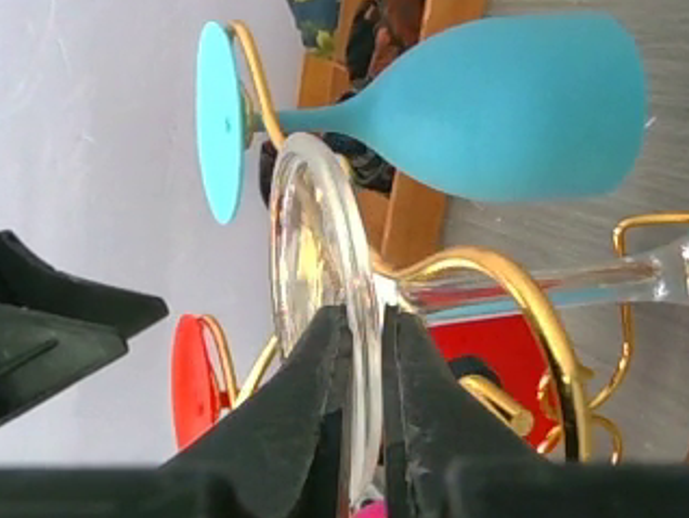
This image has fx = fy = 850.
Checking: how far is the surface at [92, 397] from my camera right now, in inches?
Approx. 36.7 in.
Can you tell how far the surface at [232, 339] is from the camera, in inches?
Approx. 38.4 in.
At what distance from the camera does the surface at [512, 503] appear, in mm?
Approx. 36 mm.
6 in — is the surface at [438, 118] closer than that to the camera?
No.
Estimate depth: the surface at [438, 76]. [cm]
Approx. 33.1 cm.
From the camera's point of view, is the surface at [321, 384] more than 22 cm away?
No.
